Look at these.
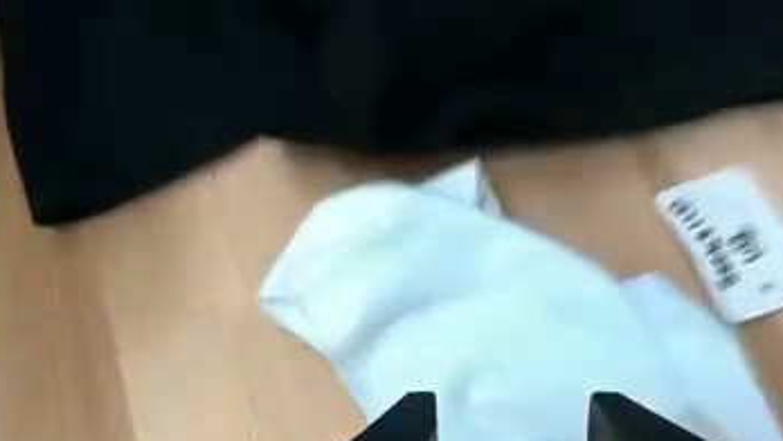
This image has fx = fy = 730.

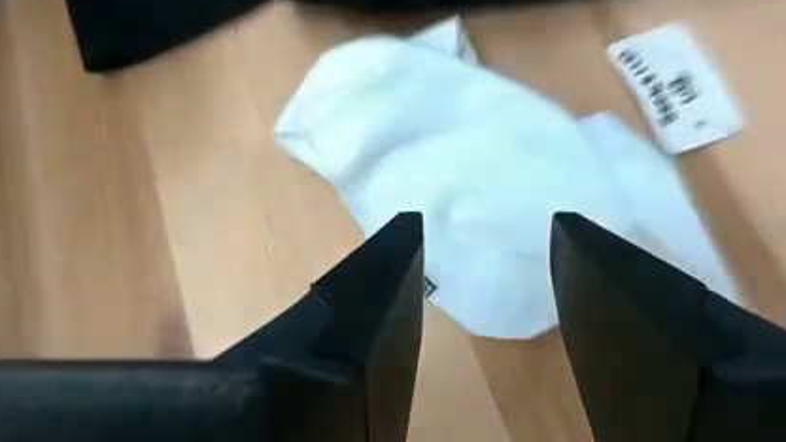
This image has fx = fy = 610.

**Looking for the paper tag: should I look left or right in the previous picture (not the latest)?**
right

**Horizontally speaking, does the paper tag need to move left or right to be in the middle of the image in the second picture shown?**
left

